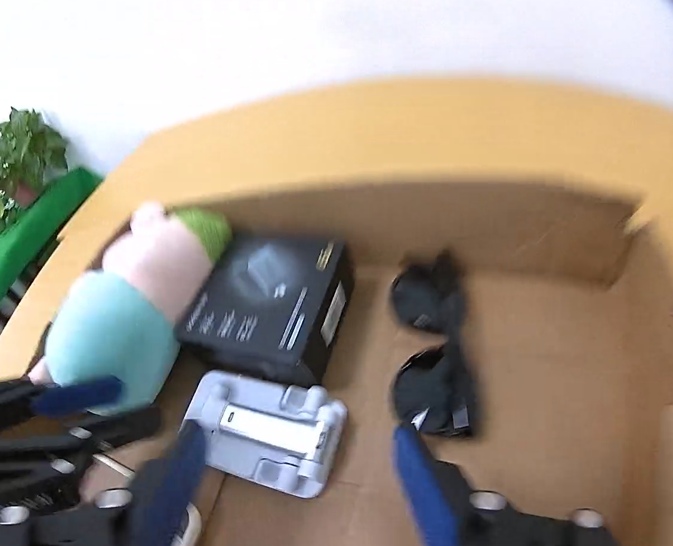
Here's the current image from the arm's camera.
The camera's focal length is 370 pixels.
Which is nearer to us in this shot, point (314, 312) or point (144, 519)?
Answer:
Pretty sure it's point (144, 519).
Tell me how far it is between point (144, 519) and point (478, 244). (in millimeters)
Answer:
Approximately 276 mm.
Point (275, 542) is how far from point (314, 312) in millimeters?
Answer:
Looks like 146 mm.
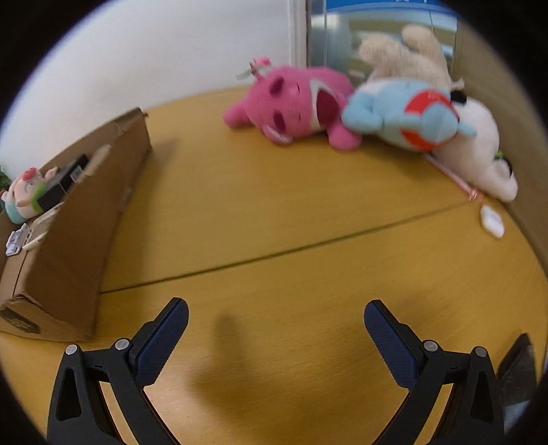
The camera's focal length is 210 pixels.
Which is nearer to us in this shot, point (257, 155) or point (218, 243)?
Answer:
Pretty sure it's point (218, 243).
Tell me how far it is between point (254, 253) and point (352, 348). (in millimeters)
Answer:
Approximately 99 mm.
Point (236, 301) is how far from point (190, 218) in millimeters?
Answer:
Looks like 95 mm.
